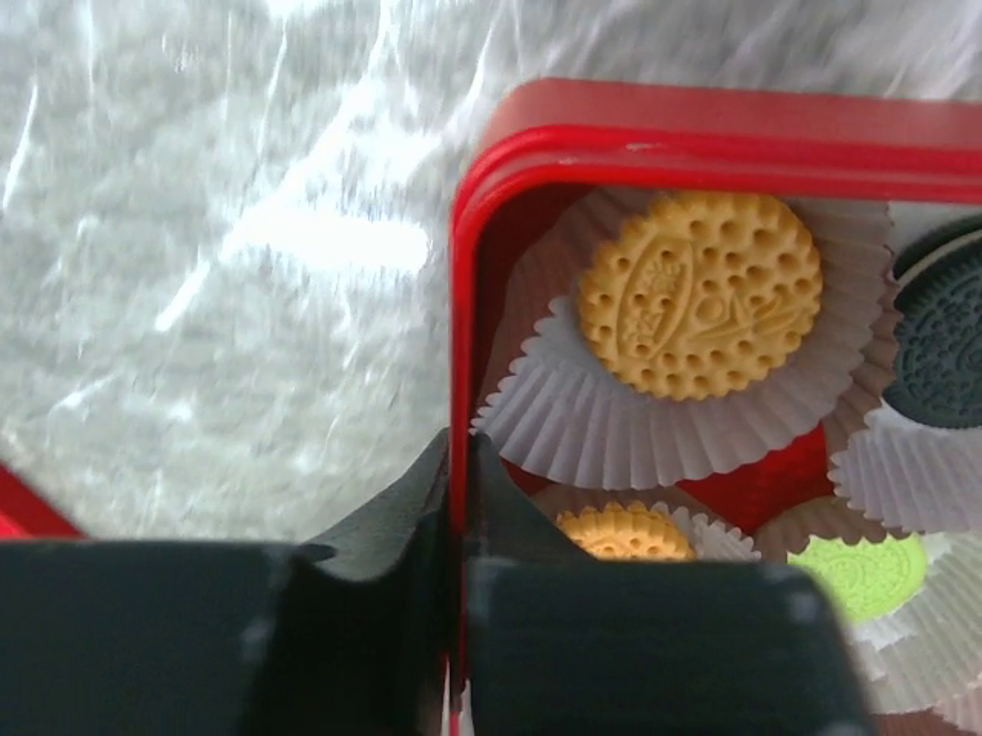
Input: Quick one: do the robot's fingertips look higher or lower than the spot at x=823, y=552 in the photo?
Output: higher
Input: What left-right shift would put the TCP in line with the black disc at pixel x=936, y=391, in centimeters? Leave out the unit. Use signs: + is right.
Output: +10.2
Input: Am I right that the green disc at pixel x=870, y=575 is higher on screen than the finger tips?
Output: no
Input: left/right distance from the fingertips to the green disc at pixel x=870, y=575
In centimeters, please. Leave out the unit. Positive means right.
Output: +10.8
